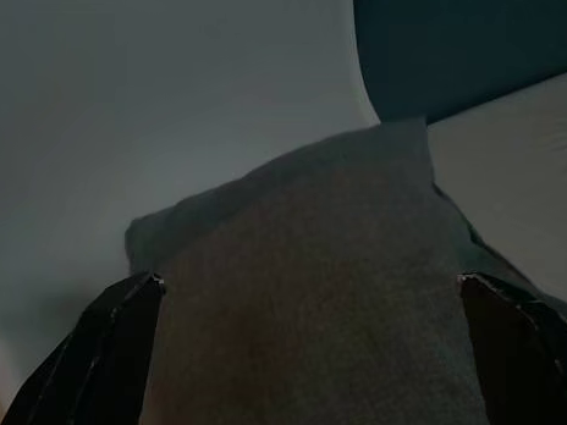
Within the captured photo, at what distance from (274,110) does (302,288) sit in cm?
24.9

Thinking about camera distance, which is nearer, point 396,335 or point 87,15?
point 396,335

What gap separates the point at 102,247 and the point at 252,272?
0.632 feet

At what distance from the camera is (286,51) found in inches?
17.16

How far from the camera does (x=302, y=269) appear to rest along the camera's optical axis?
0.253 metres

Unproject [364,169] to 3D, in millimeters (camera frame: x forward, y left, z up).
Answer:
(306, -49, 26)

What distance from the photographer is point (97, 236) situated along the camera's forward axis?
1.322 feet

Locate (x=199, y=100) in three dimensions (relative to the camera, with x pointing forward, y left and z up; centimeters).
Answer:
(42.0, 7.0, 9.3)

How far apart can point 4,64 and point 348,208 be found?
0.239 metres

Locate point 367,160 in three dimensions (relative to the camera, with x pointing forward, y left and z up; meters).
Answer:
(0.315, -0.052, 0.032)

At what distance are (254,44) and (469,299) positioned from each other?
359 mm

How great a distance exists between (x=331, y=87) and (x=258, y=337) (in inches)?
11.61

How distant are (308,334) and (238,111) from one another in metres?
0.263

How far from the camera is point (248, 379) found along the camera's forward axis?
224 millimetres

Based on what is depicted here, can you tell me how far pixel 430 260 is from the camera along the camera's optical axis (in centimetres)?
24.5

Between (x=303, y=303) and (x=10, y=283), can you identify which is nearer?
(x=303, y=303)

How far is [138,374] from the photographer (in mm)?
94

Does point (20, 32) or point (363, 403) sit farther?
point (20, 32)

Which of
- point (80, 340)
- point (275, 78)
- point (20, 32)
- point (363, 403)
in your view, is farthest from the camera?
point (275, 78)

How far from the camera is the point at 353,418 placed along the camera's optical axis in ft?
0.651

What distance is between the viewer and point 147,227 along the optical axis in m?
0.352

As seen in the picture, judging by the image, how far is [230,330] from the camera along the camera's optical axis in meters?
0.244

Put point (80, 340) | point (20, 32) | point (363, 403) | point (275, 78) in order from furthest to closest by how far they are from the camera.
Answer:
1. point (275, 78)
2. point (20, 32)
3. point (363, 403)
4. point (80, 340)
